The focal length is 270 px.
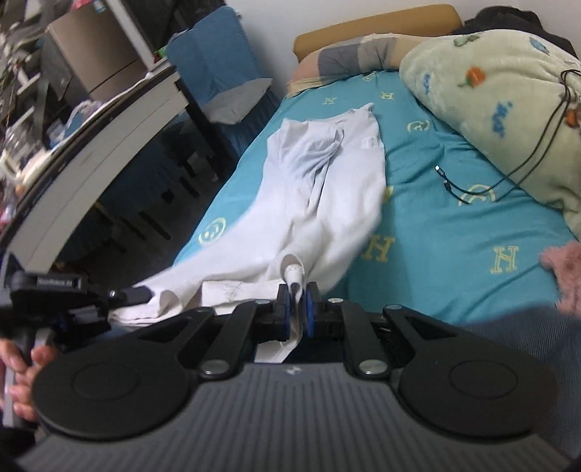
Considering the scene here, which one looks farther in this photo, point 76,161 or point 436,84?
point 76,161

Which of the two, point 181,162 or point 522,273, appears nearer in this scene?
point 522,273

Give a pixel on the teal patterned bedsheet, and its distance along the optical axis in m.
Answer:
[453, 225], 0.362 m

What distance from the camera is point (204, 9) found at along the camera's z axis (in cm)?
124.7

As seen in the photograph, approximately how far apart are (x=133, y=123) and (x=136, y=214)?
0.58 m

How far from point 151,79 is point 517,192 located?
1146mm

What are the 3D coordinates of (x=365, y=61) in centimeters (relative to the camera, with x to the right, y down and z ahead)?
(25.5, -60.0, 83.3)

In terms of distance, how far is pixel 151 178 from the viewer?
1.26 meters

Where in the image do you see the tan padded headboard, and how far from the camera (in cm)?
(377, 25), 92.5 cm

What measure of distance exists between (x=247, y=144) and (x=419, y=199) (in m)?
1.02

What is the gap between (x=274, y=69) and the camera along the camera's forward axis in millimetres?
1410

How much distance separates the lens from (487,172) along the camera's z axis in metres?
0.39

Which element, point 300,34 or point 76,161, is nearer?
point 76,161

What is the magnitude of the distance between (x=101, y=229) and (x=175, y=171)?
0.67 meters

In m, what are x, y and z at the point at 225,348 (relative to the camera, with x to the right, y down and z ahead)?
(-0.018, 0.032, 0.064)

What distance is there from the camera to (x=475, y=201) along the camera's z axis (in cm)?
37.4

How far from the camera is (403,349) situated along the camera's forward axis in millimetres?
67

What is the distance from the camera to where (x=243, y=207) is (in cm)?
60.3

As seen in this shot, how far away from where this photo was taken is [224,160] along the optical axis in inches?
49.12
